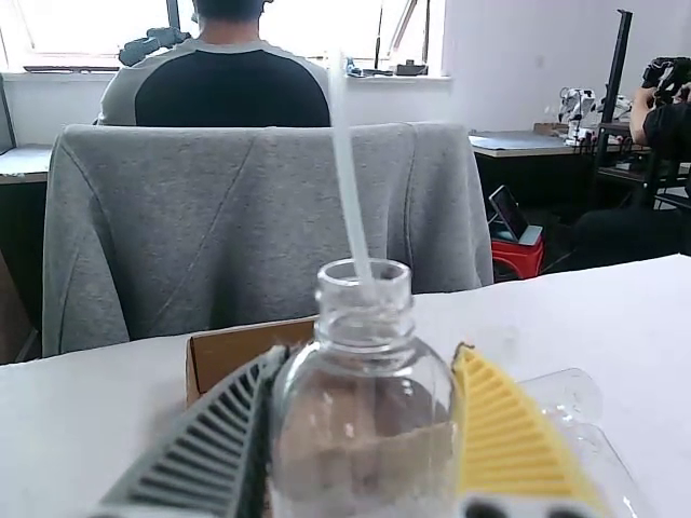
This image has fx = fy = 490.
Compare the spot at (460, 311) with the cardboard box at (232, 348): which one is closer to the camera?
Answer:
The cardboard box at (232, 348).
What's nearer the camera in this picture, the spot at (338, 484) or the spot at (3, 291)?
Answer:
The spot at (338, 484).
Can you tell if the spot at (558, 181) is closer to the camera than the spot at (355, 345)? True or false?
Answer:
False.
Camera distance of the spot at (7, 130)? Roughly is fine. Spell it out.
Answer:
One hundred seventy-two centimetres.
